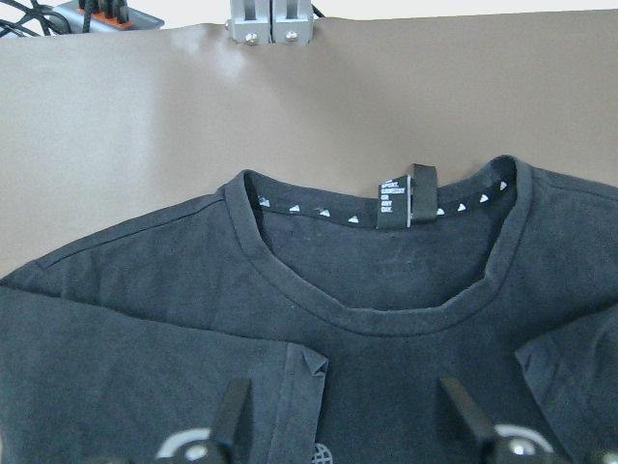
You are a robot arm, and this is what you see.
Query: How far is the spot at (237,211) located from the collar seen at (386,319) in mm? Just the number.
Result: 110
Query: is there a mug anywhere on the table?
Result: no, there's no mug in view
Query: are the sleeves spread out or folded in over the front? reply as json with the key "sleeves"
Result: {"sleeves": "folded in over the front"}
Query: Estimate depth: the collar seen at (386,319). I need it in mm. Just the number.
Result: 259
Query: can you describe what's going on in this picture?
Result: a dark grey or black top is laid on a light brown table with its neckline facing up and its sleeves folded in over the front. dark gripper parts poke in along the bottom edge. at the far edge of the table there's some metal hardware and a few black cables.
